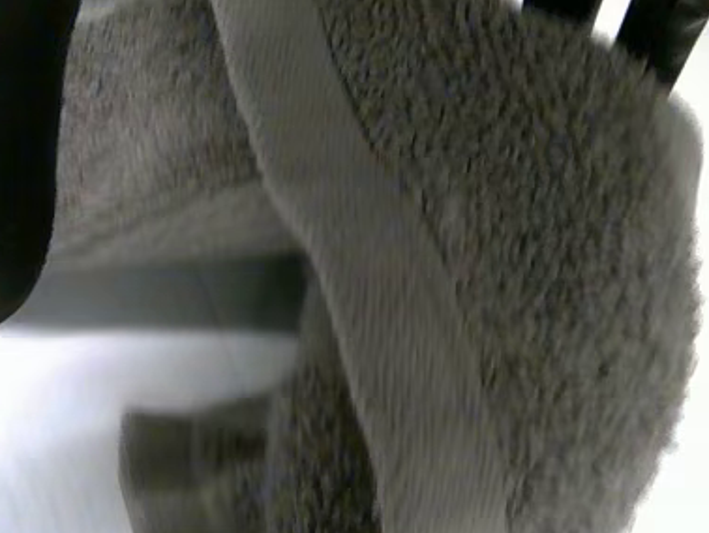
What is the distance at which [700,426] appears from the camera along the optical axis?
0.34 metres

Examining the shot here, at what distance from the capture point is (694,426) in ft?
1.13

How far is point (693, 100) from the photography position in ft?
1.67

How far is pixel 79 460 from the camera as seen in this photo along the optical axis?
270mm
